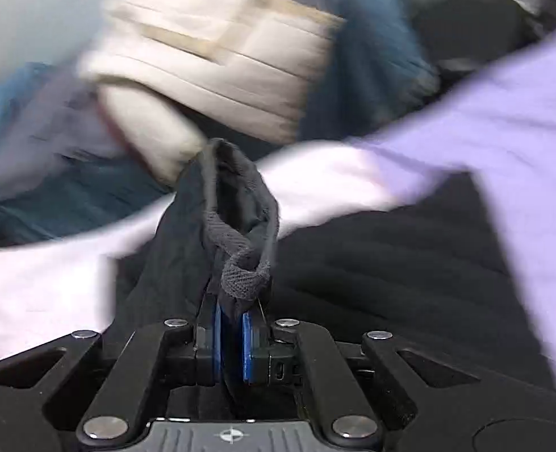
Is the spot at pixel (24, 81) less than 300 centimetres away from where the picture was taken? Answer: Yep
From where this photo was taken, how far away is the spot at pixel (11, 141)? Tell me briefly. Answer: Roughly 126.1 centimetres from the viewpoint.
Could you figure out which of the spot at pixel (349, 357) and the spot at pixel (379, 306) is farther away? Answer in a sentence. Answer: I think the spot at pixel (379, 306).
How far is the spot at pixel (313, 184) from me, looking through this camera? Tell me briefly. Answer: Close to 40.2 centimetres.
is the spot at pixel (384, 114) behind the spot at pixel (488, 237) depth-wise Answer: Yep
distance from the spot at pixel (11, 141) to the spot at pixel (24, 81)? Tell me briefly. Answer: roughly 57.3 centimetres
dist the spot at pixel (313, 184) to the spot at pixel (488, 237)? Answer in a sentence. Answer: I'd say 19.6 centimetres.
